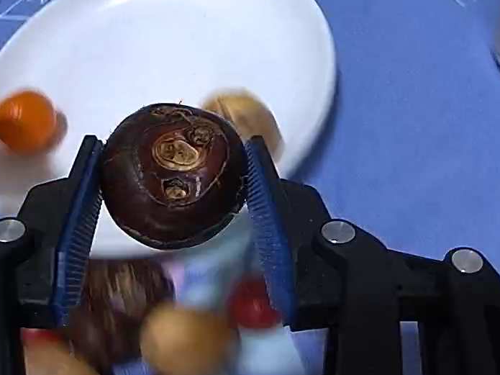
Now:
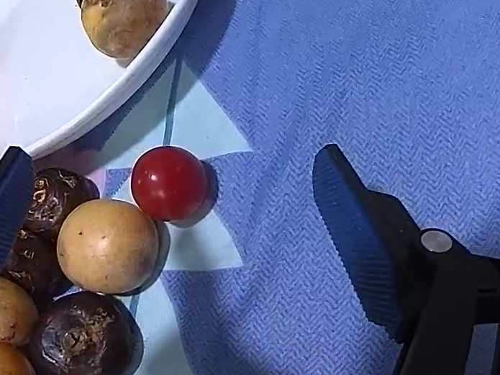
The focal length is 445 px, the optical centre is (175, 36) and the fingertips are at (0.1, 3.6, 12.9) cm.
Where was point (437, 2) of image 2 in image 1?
[498, 188]
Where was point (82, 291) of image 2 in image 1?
out of view
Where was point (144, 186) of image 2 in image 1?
[223, 298]
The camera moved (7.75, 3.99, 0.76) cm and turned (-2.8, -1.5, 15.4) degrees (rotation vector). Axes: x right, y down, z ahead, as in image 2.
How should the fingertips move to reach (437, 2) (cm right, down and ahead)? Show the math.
Same point in image 1: (498, 188)
Lens distortion: too large to triangulate
Estimated depth ≈ 17.6 cm
Right of the camera ≈ 11.9 cm
Down from the camera ≈ -1.5 cm
Offset = (right, down, depth) - fingertips = (11.9, -1.5, 17.6) - (0.1, 3.6, 12.9) = (11.8, -5.1, 4.7) cm
Between the fingers? no
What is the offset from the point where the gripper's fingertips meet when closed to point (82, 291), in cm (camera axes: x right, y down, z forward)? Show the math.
Same point in image 1: out of view, so can't triangulate
Estimated depth ≈ 16.3 cm
Right of the camera ≈ -4.0 cm
Down from the camera ≈ 10.8 cm
Offset = (right, down, depth) - fingertips = (-4.0, 10.8, 16.3) - (0.1, 3.6, 12.9) = (-4.1, 7.2, 3.4) cm
Between the fingers? no
